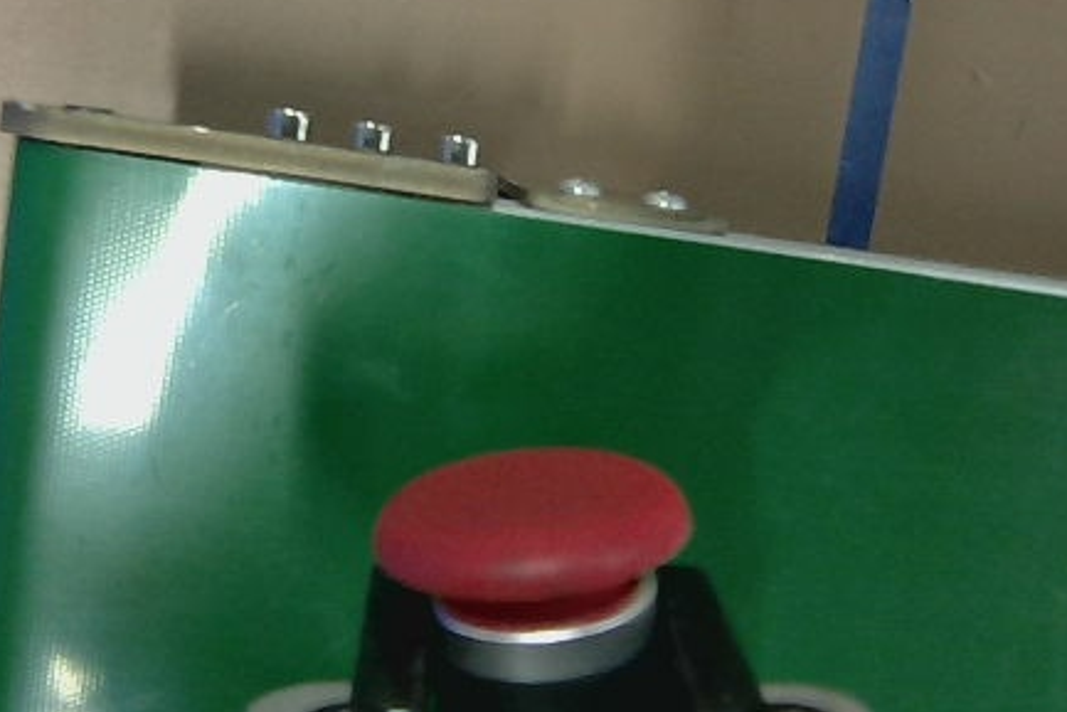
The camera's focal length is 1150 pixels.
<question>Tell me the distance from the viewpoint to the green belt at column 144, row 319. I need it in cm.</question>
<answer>about 19.8 cm</answer>
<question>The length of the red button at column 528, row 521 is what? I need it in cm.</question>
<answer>about 4.0 cm</answer>
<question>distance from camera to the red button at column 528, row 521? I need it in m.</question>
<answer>about 0.142 m</answer>
